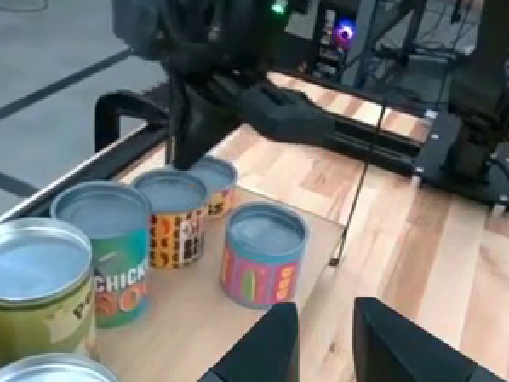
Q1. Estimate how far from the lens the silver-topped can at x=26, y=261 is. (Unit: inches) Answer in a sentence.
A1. The estimated depth of the silver-topped can at x=26, y=261 from the camera is 12.0 inches.

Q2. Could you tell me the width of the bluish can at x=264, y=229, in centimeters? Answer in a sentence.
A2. The width across the bluish can at x=264, y=229 works out to 5.8 centimeters.

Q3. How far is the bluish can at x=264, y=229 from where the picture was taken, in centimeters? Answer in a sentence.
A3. In camera coordinates, the bluish can at x=264, y=229 has a depth of 43.2 centimeters.

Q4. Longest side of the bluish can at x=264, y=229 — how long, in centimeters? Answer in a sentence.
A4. End to end, the bluish can at x=264, y=229 spans about 8.4 centimeters.

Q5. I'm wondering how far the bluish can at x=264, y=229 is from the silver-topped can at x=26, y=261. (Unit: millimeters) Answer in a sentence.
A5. The estimated distance from the bluish can at x=264, y=229 to the silver-topped can at x=26, y=261 is 183 millimeters.

